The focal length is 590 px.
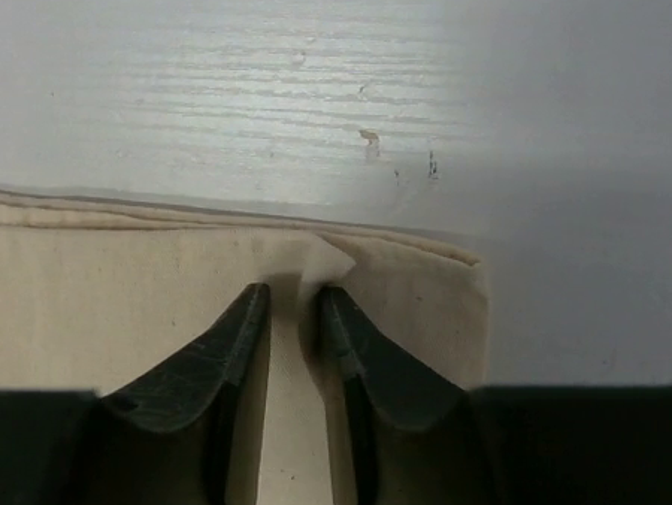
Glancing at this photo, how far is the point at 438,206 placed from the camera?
5.63 inches

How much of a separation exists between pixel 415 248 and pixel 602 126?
0.163 feet

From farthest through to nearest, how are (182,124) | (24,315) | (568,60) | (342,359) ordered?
1. (24,315)
2. (182,124)
3. (568,60)
4. (342,359)

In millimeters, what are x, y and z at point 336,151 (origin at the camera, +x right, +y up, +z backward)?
(0, 25, -145)

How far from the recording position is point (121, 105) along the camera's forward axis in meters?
0.155

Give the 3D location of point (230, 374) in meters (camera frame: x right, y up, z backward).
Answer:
(-0.016, -0.018, -0.089)

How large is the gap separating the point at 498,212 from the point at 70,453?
120mm

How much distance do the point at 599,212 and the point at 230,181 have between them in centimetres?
8.9

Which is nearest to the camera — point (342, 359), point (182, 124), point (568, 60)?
point (342, 359)

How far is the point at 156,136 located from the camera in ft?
0.510

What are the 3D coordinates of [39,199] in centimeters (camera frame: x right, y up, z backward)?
(-8.8, 1.6, -16.7)

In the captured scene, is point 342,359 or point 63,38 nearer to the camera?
point 342,359

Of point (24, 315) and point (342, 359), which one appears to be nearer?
point (342, 359)

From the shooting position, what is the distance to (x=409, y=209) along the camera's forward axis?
14.5 centimetres

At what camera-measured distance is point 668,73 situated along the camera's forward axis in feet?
0.413

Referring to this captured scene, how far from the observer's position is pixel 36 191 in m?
0.168

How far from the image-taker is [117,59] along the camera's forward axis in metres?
0.153

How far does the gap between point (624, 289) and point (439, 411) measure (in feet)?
0.281

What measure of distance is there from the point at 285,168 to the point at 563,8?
0.240 ft

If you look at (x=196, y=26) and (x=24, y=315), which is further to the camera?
(x=24, y=315)

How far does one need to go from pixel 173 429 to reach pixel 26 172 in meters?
0.144

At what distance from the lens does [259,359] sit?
0.130m

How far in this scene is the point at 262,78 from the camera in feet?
0.476
